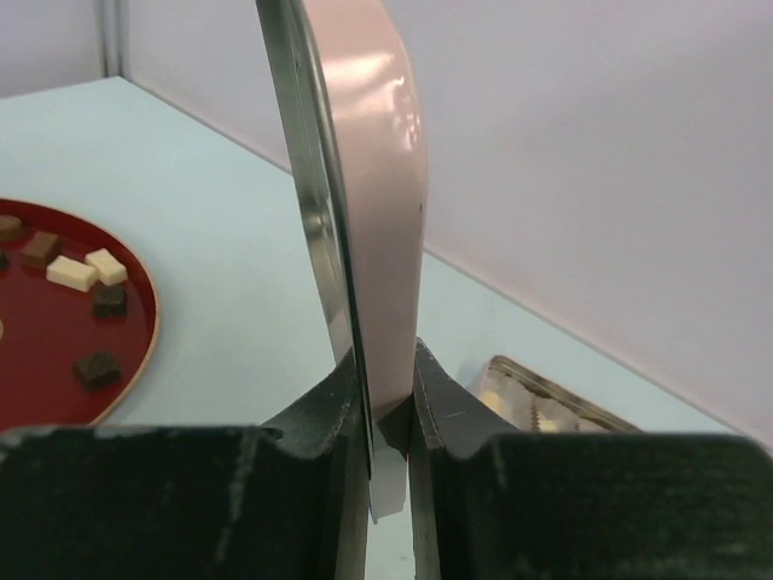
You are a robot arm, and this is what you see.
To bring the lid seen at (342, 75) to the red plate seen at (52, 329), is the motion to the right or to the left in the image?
left
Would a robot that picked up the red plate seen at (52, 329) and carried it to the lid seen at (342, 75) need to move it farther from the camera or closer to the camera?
closer
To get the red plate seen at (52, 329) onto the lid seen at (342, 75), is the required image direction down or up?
up
